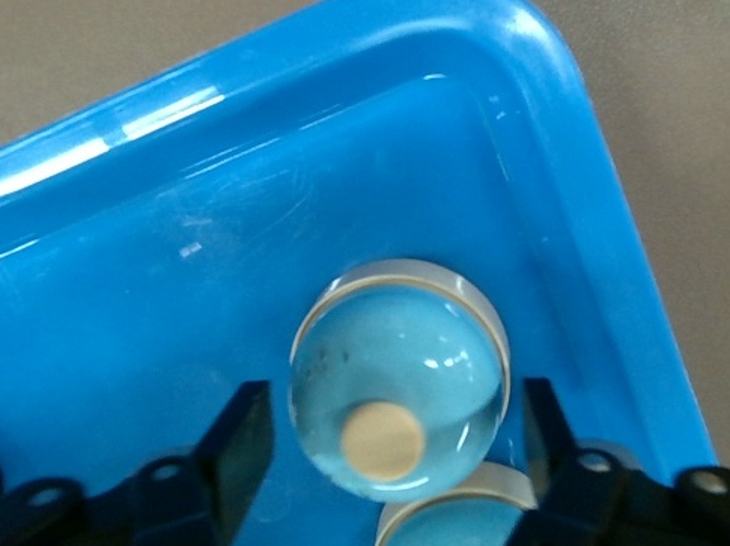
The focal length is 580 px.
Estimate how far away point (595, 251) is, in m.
0.14
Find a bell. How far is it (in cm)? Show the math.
Pixel: (396, 354)
Opposite edges: (400, 259), (400, 503)
Size in pixels = 503 − 259 = 244 px
Actual size ≈ 6.4 cm
Depth = focal length × actual size ÷ size in pixels = 580 × 6.4 ÷ 244 = 15.2 cm
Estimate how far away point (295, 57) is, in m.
0.13
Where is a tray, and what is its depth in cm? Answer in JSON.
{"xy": [580, 173], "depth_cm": 13.5}
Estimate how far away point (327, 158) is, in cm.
16.9
